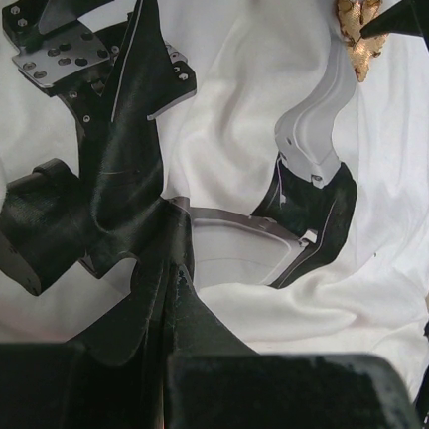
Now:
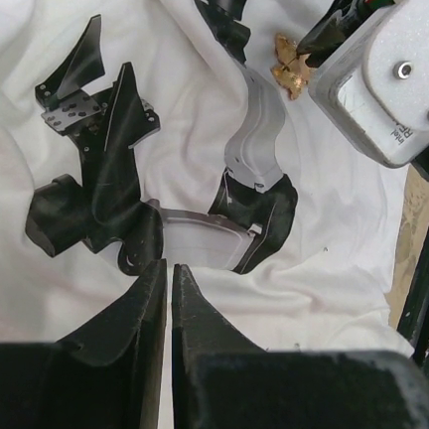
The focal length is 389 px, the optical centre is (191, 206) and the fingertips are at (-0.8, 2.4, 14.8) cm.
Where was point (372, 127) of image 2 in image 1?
out of view
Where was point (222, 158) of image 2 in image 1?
[273, 139]
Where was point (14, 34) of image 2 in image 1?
out of view
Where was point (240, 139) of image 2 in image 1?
[297, 113]
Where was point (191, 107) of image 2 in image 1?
[234, 63]
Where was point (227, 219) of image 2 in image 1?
[277, 224]
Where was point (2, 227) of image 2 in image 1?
out of view
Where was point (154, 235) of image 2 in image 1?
[185, 251]
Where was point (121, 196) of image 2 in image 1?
[135, 190]
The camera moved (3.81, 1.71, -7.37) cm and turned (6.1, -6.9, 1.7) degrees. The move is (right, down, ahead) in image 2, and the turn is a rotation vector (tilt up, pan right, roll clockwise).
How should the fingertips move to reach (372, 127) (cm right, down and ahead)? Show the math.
Same point in image 1: out of view, so can't triangulate
Depth by eye ≈ 12.6 cm
Right of the camera = (x - centre x) * depth / focal length = (372 - 191) * 12.6 / 389 = 5.9 cm
Down from the camera = (y - centre y) * depth / focal length = (127 - 206) * 12.6 / 389 = -2.6 cm
From the fingertips = (right, down, depth) - fingertips = (5.9, -2.6, 12.6) - (-0.8, 2.4, 14.8) = (6.7, -5.0, -2.2) cm
Would the fingertips close on that exact spot? no
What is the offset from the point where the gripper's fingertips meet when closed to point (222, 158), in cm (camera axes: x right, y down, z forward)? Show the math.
Same point in image 1: (273, 139)
Lens distortion: small
Without the rotation = (273, 139) rotated by (-6.1, 6.9, -1.7) degrees = (321, 176)
Shift in x = 321 - 222 = 99 px
Pixels from centre = 321 - 191 = 130 px
Depth = (focal length * move right - pixels from centre * move ahead) / shift = (389 * 3.81 - 130 * (-7.37)) / 99 = (1482.09 - (-958.1)) / 99 = 2440.19 / 99 = 24.6 cm
Right of the camera = (x - centre x) * depth / focal length = (222 - 191) * 24.6 / 389 = 2.0 cm
Down from the camera = (y - centre y) * depth / focal length = (158 - 206) * 24.6 / 389 = -3.0 cm
From the fingertips = (right, down, depth) - fingertips = (2.0, -3.0, 24.6) - (-0.8, 2.4, 14.8) = (2.8, -5.4, 9.8) cm
Would the fingertips close on that exact spot? no
